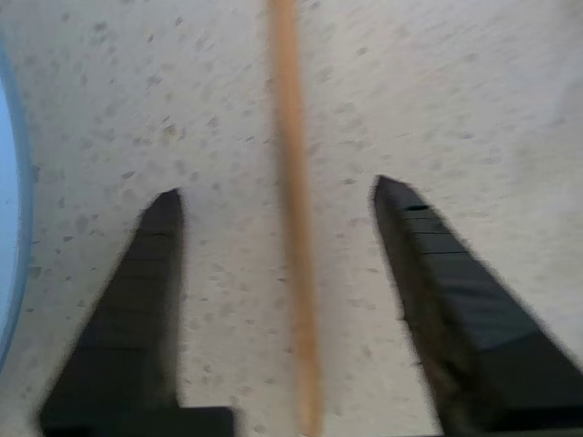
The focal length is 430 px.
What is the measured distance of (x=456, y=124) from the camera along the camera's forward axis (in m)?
0.184

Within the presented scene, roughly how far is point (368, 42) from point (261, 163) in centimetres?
6.8

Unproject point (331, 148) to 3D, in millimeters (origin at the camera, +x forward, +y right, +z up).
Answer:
(159, 14, 26)

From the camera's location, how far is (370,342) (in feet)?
0.523

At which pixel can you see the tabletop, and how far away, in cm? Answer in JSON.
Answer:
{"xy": [488, 107], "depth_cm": 19.2}

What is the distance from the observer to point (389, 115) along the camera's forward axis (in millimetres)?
171

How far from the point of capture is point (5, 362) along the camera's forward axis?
0.360 feet

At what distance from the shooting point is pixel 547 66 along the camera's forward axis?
207mm

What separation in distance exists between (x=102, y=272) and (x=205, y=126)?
5.6 cm

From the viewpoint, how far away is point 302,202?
0.150 metres

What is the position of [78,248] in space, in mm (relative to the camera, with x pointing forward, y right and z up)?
(120, -62, -9)

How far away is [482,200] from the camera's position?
0.186 metres

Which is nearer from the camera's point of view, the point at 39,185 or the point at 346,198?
the point at 39,185

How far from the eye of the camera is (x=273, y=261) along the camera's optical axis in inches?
5.69

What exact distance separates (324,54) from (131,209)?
3.54 inches

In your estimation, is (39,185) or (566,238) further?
(566,238)

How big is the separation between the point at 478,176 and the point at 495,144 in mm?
17

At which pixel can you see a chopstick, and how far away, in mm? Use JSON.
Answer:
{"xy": [293, 207], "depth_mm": 148}
